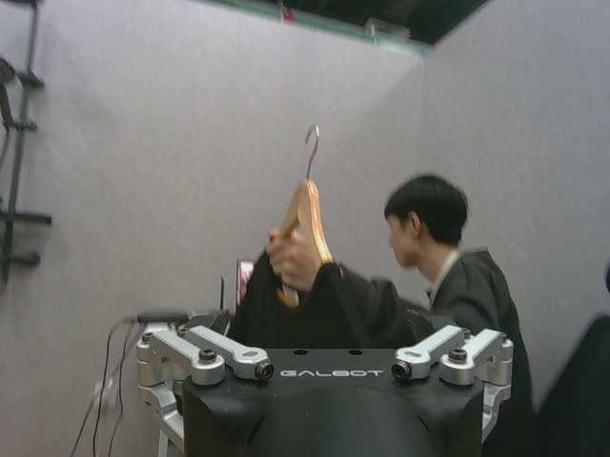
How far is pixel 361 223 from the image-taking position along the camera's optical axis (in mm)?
1903

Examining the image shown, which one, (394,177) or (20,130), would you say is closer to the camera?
(20,130)

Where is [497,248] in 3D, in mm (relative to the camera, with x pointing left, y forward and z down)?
(-759, 1429, 71)

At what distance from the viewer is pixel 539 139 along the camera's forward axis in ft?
4.262

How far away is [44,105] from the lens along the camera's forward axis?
1531mm

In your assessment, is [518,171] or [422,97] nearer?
[518,171]

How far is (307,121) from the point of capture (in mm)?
1837

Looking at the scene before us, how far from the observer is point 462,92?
171.2 cm

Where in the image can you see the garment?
(355, 308)

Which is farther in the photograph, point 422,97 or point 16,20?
point 422,97

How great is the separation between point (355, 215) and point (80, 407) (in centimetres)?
148.5

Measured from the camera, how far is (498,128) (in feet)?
4.882

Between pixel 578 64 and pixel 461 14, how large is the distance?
3.716 metres

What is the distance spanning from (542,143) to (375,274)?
0.937 meters

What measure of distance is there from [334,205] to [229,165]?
545 millimetres

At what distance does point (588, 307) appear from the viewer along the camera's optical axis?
1090 millimetres

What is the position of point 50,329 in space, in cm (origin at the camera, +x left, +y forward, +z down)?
(101.7, 150.7, 40.6)

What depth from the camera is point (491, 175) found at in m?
1.500
